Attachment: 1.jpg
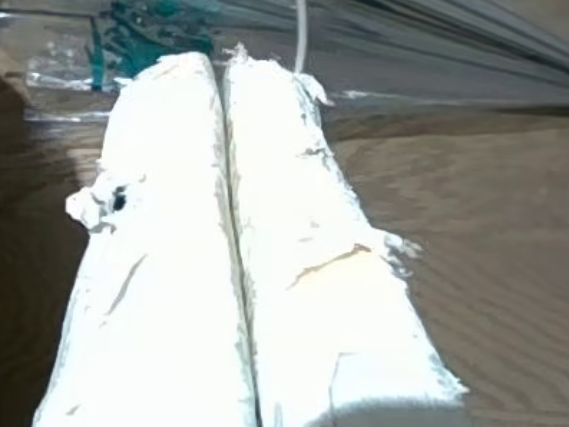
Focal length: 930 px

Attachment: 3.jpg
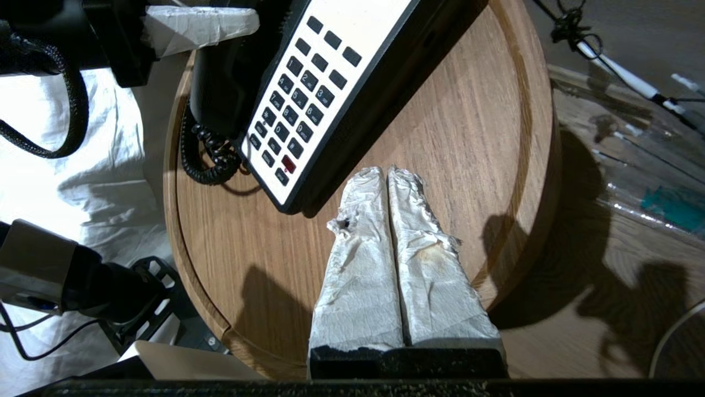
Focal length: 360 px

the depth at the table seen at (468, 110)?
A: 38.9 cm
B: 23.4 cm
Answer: B: 23.4 cm
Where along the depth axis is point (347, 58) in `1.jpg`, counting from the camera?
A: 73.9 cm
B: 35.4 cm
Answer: A: 73.9 cm
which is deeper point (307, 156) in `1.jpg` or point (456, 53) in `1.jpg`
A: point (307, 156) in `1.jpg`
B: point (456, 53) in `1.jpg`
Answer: B: point (456, 53) in `1.jpg`
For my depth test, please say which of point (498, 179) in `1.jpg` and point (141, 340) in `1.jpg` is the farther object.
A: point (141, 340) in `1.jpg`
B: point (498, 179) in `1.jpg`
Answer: B: point (498, 179) in `1.jpg`
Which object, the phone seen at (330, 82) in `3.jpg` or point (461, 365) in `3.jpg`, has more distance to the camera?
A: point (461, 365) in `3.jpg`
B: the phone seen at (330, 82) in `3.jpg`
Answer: B: the phone seen at (330, 82) in `3.jpg`
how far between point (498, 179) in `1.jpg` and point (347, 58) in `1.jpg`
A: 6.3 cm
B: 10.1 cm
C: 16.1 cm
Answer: C: 16.1 cm
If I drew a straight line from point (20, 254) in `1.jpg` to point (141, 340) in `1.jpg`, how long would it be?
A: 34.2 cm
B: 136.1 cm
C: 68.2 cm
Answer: C: 68.2 cm
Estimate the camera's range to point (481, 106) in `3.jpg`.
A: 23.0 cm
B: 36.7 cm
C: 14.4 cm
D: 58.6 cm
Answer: A: 23.0 cm
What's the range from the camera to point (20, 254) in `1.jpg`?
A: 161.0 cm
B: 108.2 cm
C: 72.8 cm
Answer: C: 72.8 cm
